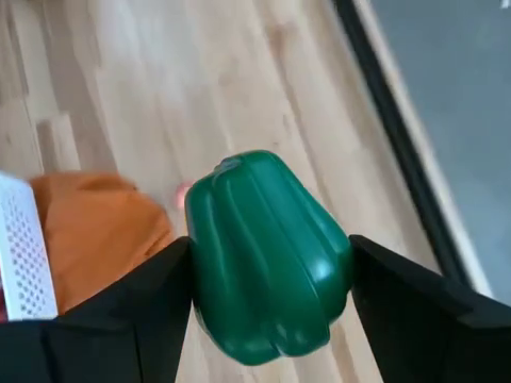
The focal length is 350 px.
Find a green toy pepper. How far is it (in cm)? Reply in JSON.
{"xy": [272, 248], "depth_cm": 8.5}
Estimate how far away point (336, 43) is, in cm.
43.9
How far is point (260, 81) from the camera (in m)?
0.433
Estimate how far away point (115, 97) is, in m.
0.437
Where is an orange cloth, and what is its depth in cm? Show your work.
Position in the image: (105, 225)
Endpoints: (46, 245), (167, 219)
Apparent size = √((167 − 46)² + (245 − 219)²) = 124 px
Actual size ≈ 14.3 cm
Depth = focal length × actual size ÷ apparent size = 350 × 14.3 ÷ 124 = 40.4 cm
